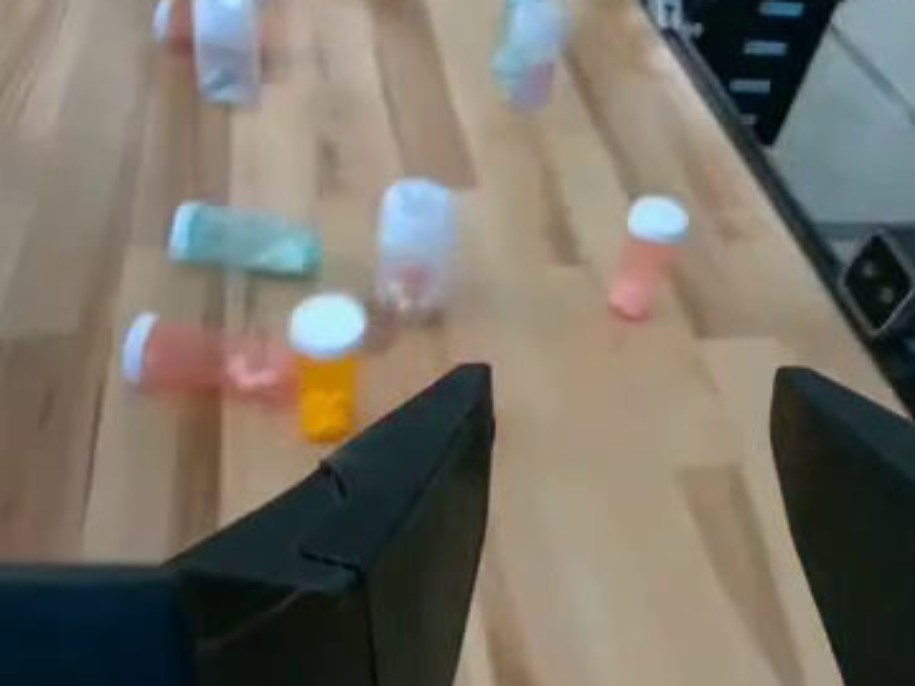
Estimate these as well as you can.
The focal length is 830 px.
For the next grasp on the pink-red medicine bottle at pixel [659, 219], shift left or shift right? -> Right, that's it.
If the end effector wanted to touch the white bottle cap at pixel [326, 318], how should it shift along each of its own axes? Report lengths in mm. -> In the end effector's own frame, reaching the white bottle cap at pixel [326, 318] takes a move of 98 millimeters to the left, 63 millimeters down and 172 millimeters forward.
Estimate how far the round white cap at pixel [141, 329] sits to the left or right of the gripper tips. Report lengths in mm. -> About 181 millimeters to the left, I think.
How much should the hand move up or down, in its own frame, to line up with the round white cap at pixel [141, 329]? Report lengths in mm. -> The up/down move of the end effector in its own frame that lines it up with the round white cap at pixel [141, 329] is 79 millimeters down.
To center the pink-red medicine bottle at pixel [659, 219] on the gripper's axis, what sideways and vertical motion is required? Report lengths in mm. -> Move the gripper 28 millimeters to the right and 53 millimeters down.
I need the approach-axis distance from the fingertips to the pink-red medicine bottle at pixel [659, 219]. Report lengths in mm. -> 261 millimeters in the pointing direction.
